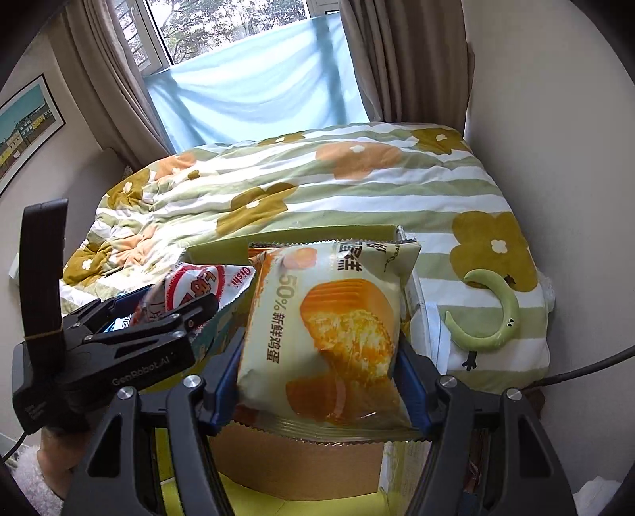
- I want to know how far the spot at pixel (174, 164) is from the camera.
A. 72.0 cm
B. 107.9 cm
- B
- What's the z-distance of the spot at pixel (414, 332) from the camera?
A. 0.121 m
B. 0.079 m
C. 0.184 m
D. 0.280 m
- C
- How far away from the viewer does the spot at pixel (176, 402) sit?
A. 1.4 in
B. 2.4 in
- B
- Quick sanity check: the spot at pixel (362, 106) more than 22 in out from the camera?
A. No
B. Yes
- B
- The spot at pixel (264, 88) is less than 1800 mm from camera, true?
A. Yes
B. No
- A
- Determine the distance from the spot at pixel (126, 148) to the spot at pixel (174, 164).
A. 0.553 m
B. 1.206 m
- A
